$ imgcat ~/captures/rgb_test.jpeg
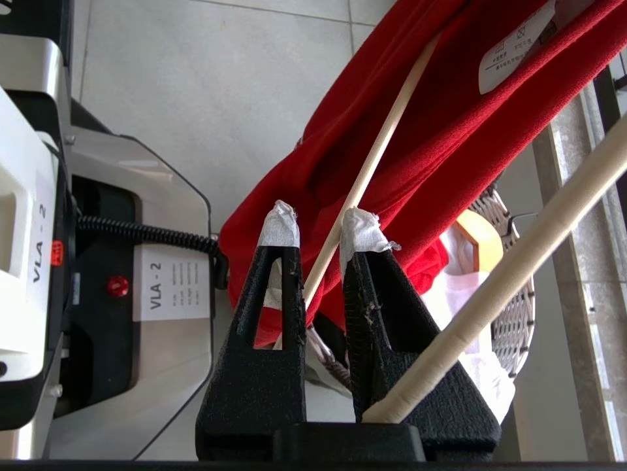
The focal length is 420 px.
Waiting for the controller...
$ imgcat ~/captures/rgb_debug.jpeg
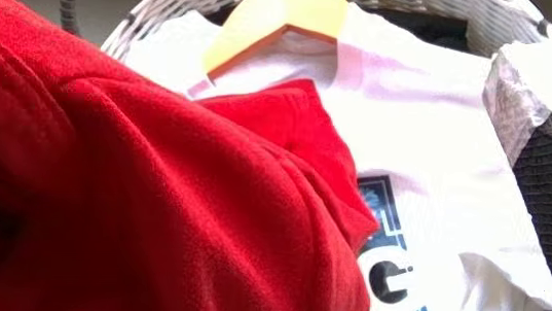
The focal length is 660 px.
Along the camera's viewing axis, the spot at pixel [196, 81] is 20.0 inches out.
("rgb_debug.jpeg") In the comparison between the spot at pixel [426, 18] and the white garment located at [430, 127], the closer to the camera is the white garment located at [430, 127].
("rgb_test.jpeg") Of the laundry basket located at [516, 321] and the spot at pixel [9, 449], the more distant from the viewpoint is the laundry basket located at [516, 321].
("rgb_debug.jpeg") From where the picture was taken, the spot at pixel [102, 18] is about 36.6 inches away.
